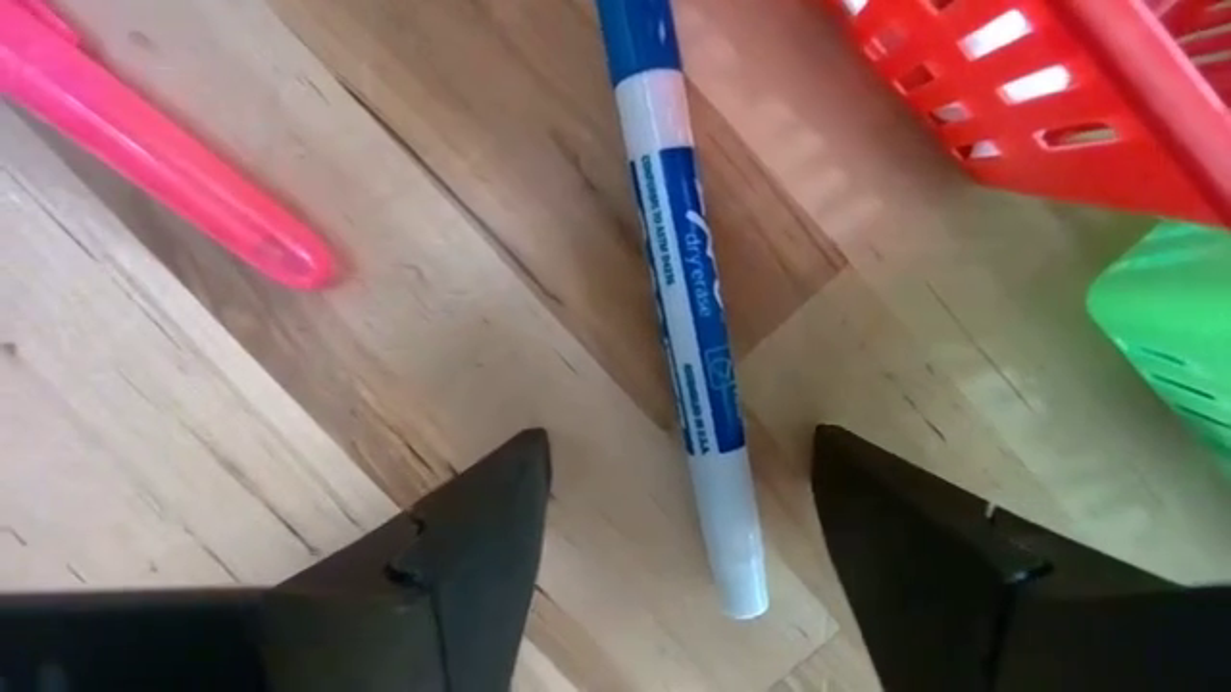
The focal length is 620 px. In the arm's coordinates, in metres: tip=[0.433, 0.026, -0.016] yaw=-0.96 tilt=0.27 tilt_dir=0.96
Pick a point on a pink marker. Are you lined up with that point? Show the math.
Pink marker: at (52, 79)
Going straight down, the gripper lands at: (686, 450)
Offset right in the picture ≈ -0.093 m
Offset up in the picture ≈ 0.059 m
Picture right, in the arm's axes = (cos(yaw), sin(yaw)) = (cos(-0.96), sin(-0.96)) = (0.574, -0.819)
Picture up, in the arm's axes = (-sin(yaw), cos(yaw)) = (0.819, 0.574)
Move = offset right · picture right + offset up · picture up = -0.093 · (0.574, -0.819) + 0.059 · (0.819, 0.574) = (-0.005, 0.110) m
Target = tip + move = (0.433, 0.026) + (-0.005, 0.110) = (0.428, 0.136) m
Length of the move = √((-0.005)² + 0.110²) = 0.110 m
Lined up (within 0.02 m)? 0.110 ≥ 0.02, so no
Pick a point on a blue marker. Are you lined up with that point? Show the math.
Blue marker: at (660, 123)
Going straight down, the gripper lands at: (686, 450)
Offset right in the picture ≈ -0.004 m
Offset up in the picture ≈ 0.052 m
Picture right, in the arm's axes = (cos(yaw), sin(yaw)) = (cos(-0.96), sin(-0.96)) = (0.574, -0.819)
Picture up, in the arm's axes = (-sin(yaw), cos(yaw)) = (0.819, 0.574)
Move = offset right · picture right + offset up · picture up = -0.004 · (0.574, -0.819) + 0.052 · (0.819, 0.574) = (0.040, 0.033) m
Target = tip + move = (0.433, 0.026) + (0.040, 0.033) = (0.473, 0.059) m
Length of the move = √(0.040² + 0.033²) = 0.052 m
Lined up (within 0.02 m)? 0.052 ≥ 0.02, so no
